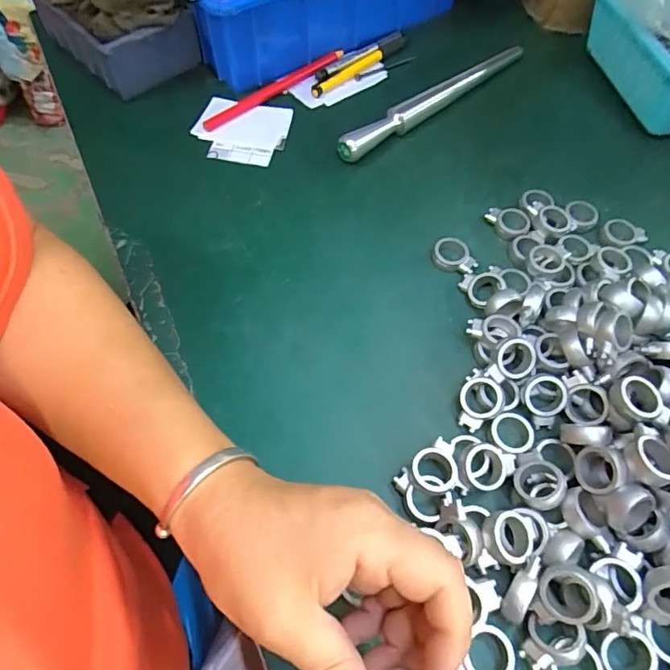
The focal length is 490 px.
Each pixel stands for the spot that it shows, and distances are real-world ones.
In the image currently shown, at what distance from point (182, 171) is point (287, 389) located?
0.749 ft

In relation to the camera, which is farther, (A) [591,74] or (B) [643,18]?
(A) [591,74]

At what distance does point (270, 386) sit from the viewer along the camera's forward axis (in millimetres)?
328

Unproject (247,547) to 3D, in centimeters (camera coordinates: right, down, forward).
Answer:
(-3.4, 8.2, 19.1)

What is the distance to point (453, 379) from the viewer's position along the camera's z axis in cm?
32.5

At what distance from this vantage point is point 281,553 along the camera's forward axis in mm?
188

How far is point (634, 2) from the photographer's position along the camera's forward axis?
39.1 cm

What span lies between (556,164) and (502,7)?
0.227m

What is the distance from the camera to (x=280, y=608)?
0.184 meters

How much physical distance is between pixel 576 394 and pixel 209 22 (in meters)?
0.416

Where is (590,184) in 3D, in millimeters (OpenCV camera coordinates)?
(224, -132, 432)

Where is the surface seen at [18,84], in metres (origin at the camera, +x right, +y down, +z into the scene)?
(-1.040, -0.823, 1.623)

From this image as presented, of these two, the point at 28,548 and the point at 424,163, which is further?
the point at 424,163

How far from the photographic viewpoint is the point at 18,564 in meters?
0.183

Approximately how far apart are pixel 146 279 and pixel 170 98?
8.55 inches

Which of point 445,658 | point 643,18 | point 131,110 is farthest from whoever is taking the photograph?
point 131,110

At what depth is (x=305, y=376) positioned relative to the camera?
0.335 m

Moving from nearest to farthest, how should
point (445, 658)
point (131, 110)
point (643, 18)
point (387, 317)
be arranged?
point (445, 658)
point (387, 317)
point (643, 18)
point (131, 110)

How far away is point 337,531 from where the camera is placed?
184 millimetres

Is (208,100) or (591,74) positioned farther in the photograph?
(591,74)

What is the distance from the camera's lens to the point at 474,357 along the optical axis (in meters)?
0.329

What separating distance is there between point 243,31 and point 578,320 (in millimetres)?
367

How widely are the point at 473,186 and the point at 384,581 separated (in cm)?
32.9
